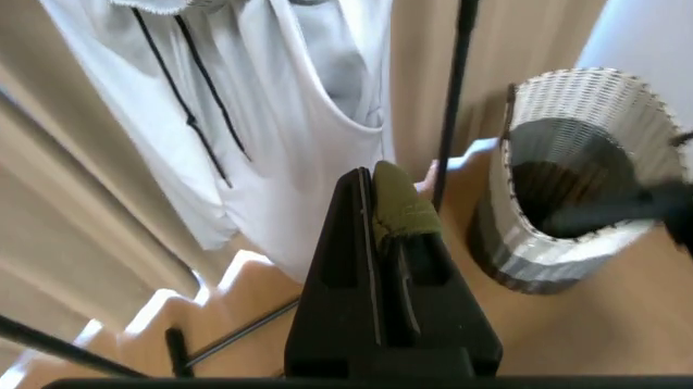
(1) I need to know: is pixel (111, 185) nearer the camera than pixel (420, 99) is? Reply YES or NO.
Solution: YES
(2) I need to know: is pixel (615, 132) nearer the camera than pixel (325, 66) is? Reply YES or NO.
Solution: NO
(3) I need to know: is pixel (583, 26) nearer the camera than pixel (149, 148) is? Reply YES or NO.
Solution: NO
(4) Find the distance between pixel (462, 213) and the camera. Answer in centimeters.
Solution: 118.5 cm, roughly.
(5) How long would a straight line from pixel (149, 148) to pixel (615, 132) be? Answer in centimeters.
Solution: Roughly 111.7 cm in a straight line.
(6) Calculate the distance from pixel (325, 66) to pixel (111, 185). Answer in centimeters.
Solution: Looks like 62.6 cm.
